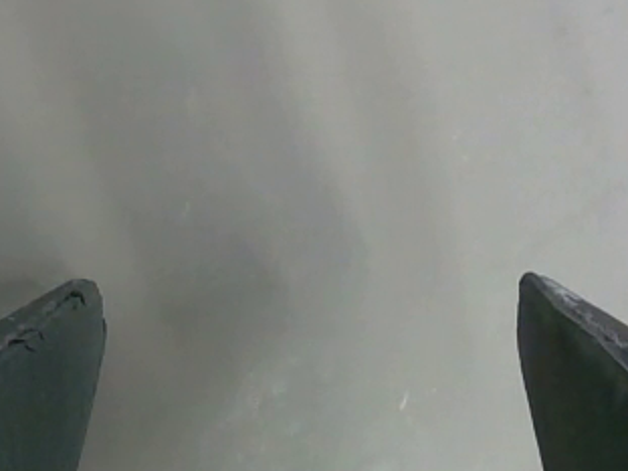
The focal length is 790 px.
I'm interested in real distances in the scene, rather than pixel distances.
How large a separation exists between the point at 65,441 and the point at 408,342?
0.320 ft

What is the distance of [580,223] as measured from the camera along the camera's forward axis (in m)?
0.237

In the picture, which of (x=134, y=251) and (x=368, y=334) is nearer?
(x=134, y=251)

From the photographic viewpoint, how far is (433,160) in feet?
0.687

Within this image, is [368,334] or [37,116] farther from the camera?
[368,334]

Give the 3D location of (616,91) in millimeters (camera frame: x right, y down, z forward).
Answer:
(96, -46, 250)

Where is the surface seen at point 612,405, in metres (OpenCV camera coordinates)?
(0.038, 0.022, 0.102)

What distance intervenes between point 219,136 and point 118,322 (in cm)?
4.7

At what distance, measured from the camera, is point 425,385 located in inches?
7.99

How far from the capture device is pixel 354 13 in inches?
7.87

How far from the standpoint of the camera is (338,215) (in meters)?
0.193

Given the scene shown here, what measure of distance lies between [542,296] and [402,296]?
69 millimetres

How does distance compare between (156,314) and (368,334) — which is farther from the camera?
(368,334)

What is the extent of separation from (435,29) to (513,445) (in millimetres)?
115

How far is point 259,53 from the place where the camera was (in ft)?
0.607

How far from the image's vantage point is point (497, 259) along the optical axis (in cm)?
21.8

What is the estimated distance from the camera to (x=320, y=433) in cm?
18.6

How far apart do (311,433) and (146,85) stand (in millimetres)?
88

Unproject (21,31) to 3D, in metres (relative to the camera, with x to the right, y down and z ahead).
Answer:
(-0.060, -0.042, 0.157)

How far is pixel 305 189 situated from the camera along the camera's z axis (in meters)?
0.189

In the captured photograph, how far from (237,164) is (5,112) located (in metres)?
0.052
